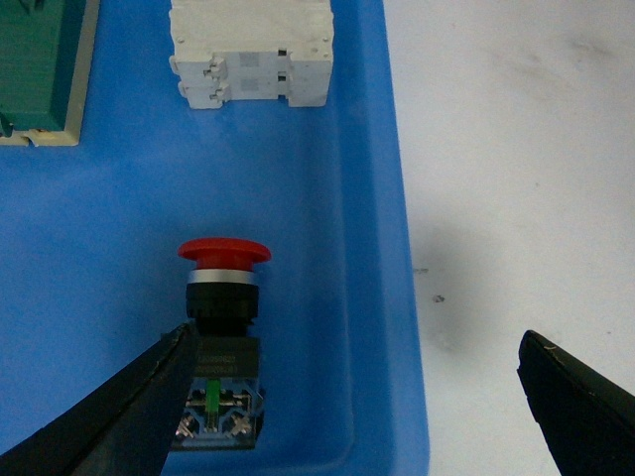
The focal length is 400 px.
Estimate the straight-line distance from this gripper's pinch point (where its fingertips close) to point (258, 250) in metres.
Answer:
0.064

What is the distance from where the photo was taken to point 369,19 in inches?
7.97

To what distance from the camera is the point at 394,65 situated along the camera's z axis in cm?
23.4

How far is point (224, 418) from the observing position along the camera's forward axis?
13.7cm

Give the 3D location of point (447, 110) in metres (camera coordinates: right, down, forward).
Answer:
(0.076, -0.077, 0.228)

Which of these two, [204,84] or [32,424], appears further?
[204,84]

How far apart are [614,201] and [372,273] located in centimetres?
15.8

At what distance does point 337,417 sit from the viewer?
167 mm

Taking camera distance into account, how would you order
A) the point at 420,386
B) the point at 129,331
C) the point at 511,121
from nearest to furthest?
the point at 420,386 → the point at 129,331 → the point at 511,121

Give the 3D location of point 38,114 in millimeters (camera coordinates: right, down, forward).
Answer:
(-118, -55, 166)

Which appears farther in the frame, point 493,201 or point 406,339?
point 493,201

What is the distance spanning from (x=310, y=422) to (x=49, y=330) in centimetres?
11.8

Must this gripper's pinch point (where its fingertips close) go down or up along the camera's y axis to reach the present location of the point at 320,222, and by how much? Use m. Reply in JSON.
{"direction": "up", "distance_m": 0.032}

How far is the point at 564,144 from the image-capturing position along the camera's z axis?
0.754 feet

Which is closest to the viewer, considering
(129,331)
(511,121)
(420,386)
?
(420,386)

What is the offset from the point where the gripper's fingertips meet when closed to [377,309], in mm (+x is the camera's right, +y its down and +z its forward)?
(16, 6, 62)

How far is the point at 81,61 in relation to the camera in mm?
192

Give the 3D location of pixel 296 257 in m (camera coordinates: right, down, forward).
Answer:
(-0.010, 0.006, 0.188)

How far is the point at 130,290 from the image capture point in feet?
0.576

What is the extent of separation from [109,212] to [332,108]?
0.124 m

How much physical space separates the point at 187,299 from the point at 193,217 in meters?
0.050

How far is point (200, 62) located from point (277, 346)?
0.129 m

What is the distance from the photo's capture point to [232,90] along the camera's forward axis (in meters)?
0.199

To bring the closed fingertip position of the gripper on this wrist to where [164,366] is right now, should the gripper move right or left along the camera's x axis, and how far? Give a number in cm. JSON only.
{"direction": "left", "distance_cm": 4.0}

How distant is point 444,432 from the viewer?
17.5 cm

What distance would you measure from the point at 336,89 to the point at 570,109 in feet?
0.476

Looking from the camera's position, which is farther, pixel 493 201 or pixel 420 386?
pixel 493 201
